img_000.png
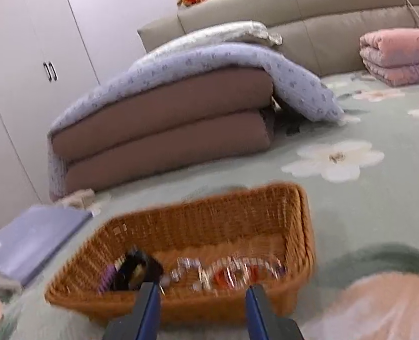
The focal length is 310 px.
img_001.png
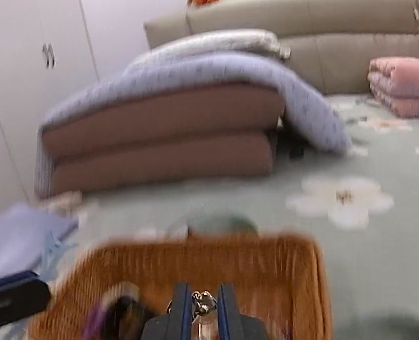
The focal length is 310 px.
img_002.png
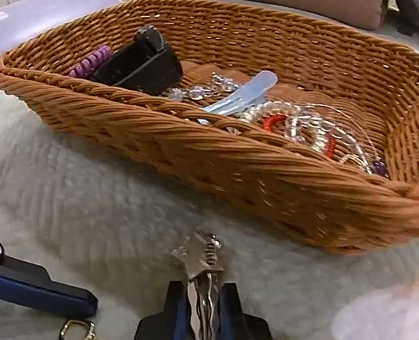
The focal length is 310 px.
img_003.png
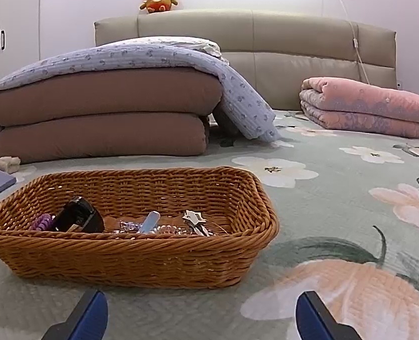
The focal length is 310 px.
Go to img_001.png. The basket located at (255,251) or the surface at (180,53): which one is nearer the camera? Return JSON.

{"result": "basket located at (255,251)"}

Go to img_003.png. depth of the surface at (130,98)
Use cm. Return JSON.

{"result_cm": 71.8}

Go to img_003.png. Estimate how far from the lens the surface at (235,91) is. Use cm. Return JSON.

{"result_cm": 74.9}

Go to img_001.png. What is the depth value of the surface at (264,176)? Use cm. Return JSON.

{"result_cm": 68.5}

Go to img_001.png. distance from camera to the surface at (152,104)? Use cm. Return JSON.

{"result_cm": 70.0}

